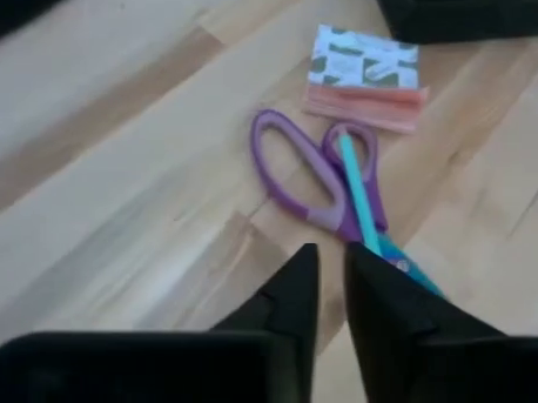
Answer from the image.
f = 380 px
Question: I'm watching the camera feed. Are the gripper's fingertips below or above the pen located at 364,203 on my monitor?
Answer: below

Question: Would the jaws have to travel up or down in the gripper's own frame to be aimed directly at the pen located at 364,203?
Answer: down

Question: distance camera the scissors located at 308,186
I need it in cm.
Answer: 22.5 cm

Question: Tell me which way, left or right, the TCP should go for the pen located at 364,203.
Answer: right

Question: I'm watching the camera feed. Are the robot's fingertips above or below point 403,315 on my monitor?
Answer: above

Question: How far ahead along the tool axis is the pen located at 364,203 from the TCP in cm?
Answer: 10.3 cm

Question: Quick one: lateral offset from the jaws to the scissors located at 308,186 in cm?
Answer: 0.5 cm left

